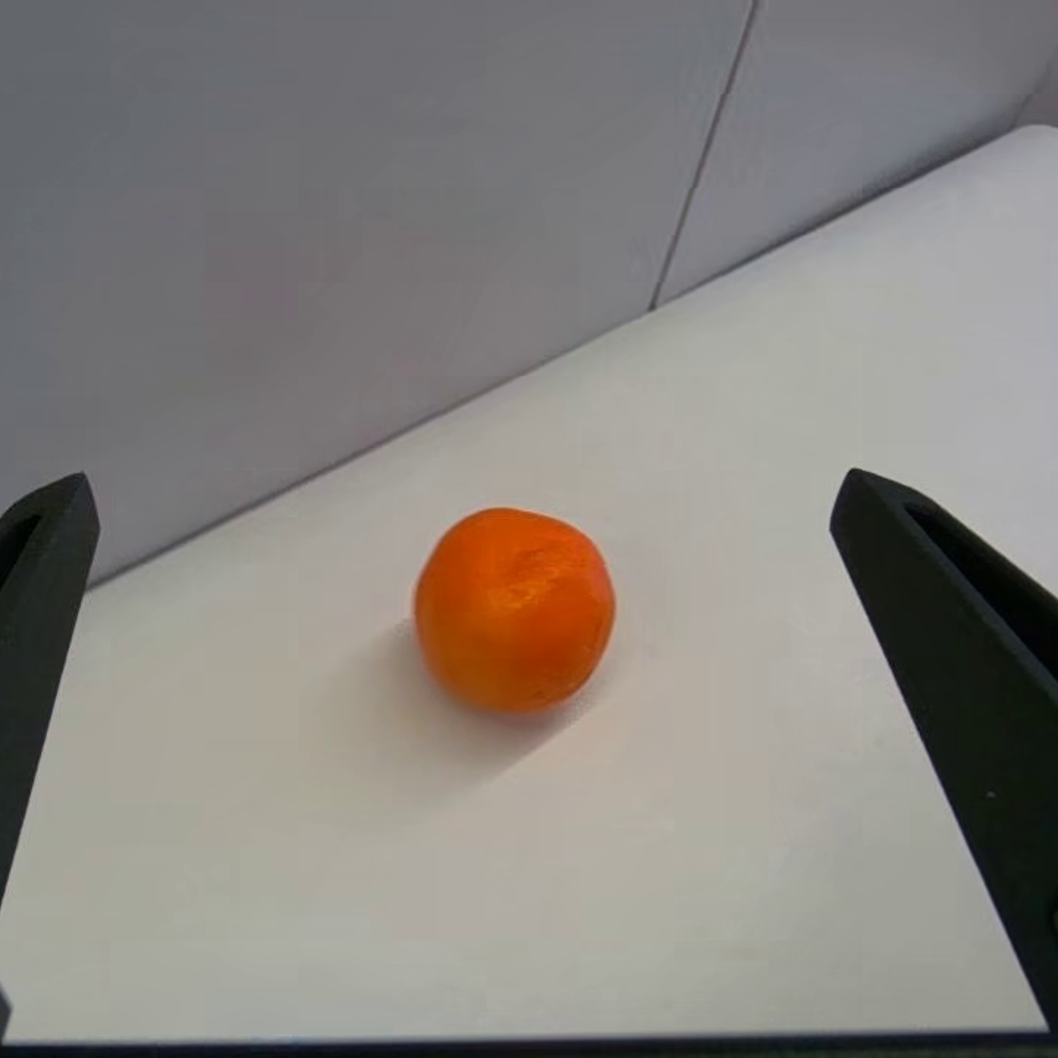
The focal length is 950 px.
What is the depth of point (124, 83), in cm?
26.2
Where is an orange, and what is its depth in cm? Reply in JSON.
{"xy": [515, 610], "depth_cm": 33.3}
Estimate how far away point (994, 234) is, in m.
0.60
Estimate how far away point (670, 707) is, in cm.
39.1
